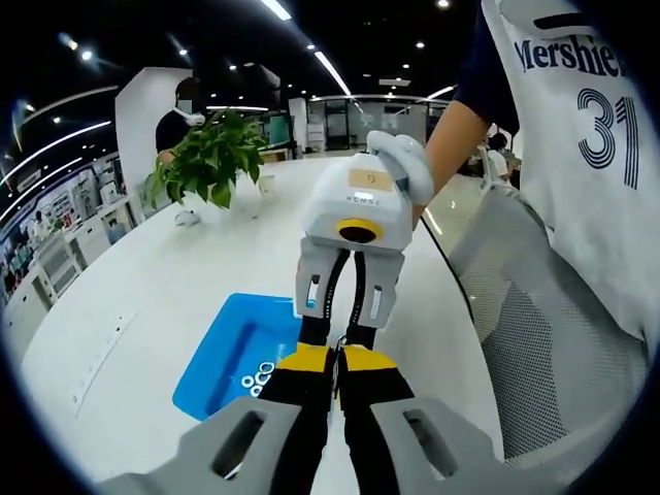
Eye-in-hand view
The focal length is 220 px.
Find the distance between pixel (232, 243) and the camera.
Approx. 19.4 inches

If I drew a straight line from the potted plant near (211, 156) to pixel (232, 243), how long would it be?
Approx. 8.9 inches

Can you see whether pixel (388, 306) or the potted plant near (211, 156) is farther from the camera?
The potted plant near (211, 156)

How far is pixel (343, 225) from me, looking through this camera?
Approx. 5.1 inches

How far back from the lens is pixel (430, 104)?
Approx. 189.6 inches

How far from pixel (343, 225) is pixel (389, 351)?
Approx. 7.2 inches

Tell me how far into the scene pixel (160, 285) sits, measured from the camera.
Approx. 14.0 inches

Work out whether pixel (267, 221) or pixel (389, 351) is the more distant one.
Pixel (267, 221)

